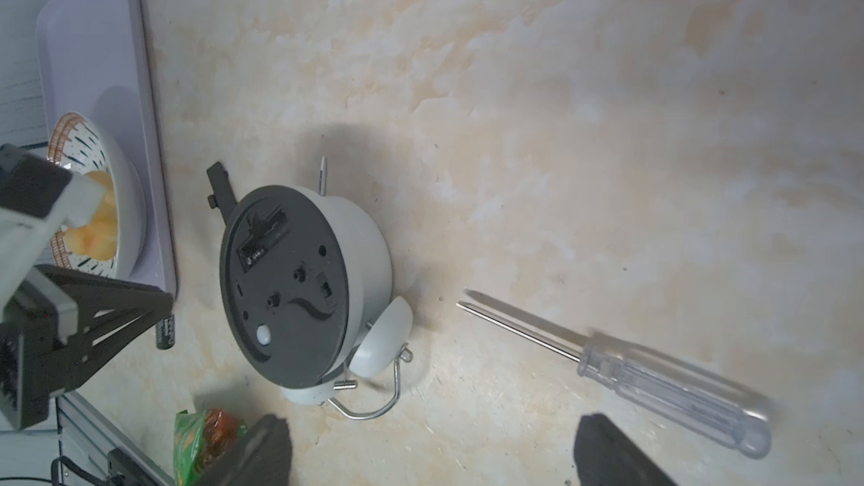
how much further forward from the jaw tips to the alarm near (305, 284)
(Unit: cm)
11.3cm forward.

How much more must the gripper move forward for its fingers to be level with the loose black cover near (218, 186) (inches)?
9.7in in the pointing direction.

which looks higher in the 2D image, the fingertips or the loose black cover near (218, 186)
The loose black cover near (218, 186) is higher in the 2D image.

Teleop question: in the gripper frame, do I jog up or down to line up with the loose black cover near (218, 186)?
It's down in the gripper's frame.

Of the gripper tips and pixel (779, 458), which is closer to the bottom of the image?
Pixel (779, 458) is nearer the bottom of the image than the gripper tips.

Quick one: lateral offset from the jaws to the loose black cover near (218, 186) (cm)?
It's 20.4cm to the left.

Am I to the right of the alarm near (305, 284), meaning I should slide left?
yes

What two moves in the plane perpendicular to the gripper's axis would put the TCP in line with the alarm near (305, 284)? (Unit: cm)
It's 8.2cm to the left and 5.0cm down in the gripper's frame.

